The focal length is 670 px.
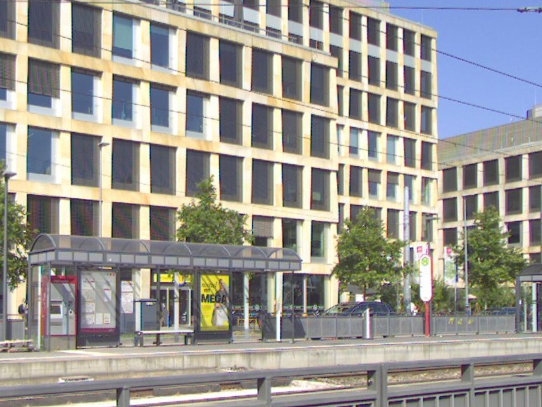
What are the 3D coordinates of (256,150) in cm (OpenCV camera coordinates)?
(-114, -346, 4769)

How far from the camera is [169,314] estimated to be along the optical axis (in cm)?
2028

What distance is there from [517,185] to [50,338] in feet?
254

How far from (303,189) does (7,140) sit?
22389mm

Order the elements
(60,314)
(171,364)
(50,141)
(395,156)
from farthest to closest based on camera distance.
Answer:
(395,156), (50,141), (60,314), (171,364)

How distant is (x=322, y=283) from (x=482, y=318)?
20633 mm

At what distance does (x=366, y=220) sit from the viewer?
44.8 meters

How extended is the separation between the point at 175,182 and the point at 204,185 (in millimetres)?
6796

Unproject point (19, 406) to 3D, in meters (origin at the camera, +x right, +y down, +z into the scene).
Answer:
(-3.90, 3.04, 9.82)

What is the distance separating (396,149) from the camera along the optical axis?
75.7 metres

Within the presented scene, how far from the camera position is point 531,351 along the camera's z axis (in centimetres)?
2333

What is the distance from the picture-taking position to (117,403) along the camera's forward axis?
31.3 feet

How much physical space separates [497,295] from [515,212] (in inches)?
940

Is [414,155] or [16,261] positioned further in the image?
[414,155]

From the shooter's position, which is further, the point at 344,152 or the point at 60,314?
the point at 344,152

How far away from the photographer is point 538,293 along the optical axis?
34209 millimetres

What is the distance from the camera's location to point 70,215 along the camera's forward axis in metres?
37.5

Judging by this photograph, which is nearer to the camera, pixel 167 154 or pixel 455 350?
pixel 455 350

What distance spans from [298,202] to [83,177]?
56.7ft

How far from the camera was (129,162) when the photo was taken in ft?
135

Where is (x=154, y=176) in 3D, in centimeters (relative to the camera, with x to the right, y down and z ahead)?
(-727, -170, 4212)

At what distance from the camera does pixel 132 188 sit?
4061 centimetres

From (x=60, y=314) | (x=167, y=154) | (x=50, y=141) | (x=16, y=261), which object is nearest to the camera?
(x=60, y=314)
